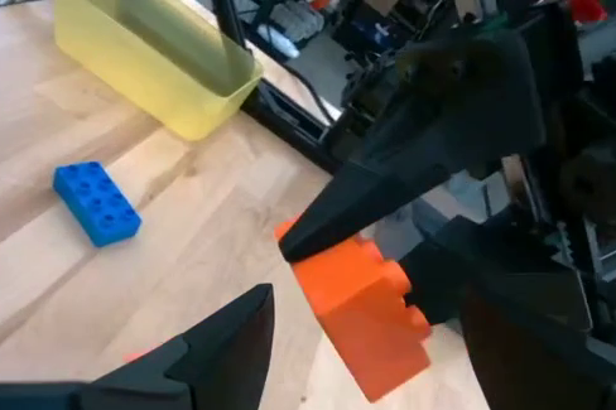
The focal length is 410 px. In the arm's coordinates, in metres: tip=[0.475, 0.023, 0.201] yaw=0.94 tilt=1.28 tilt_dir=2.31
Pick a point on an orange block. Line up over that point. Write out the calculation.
Orange block: pixel (354, 283)
Going straight down, the gripper lands at: (364, 300)
Error right in the picture ≈ -0.009 m
Error up in the picture ≈ -0.004 m
Picture right, in the arm's axes = (cos(yaw), sin(yaw)) = (cos(0.94), sin(0.94)) = (0.590, 0.808)
Picture up, in the arm's axes = (-sin(yaw), cos(yaw)) = (-0.808, 0.590)
Move = error right × picture right + error up × picture up = -0.009 × (0.590, 0.808) + (-0.004) × (-0.808, 0.590) = (-0.002, -0.010) m
Goal = tip + move = (0.475, 0.023) + (-0.002, -0.010) = (0.473, 0.013) m
Length of the move = √((-0.002)² + (-0.010)²) = 0.010 m
Lined up before the move (within 0.02 m)? 0.010 < 0.02, so yes
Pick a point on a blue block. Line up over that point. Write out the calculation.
Blue block: pixel (87, 189)
Going straight down, the gripper lands at: (364, 300)
Error right in the picture ≈ -0.106 m
Error up in the picture ≈ 0.169 m
Picture right, in the arm's axes = (cos(yaw), sin(yaw)) = (cos(0.94), sin(0.94)) = (0.590, 0.808)
Picture up, in the arm's axes = (-sin(yaw), cos(yaw)) = (-0.808, 0.590)
Move = error right × picture right + error up × picture up = -0.106 × (0.590, 0.808) + 0.169 × (-0.808, 0.590) = (-0.199, 0.014) m
Goal = tip + move = (0.475, 0.023) + (-0.199, 0.014) = (0.276, 0.037) m
Length of the move = √((-0.199)² + 0.014²) = 0.199 m
Lined up before the move (within 0.02 m)? 0.199 ≥ 0.02, so no
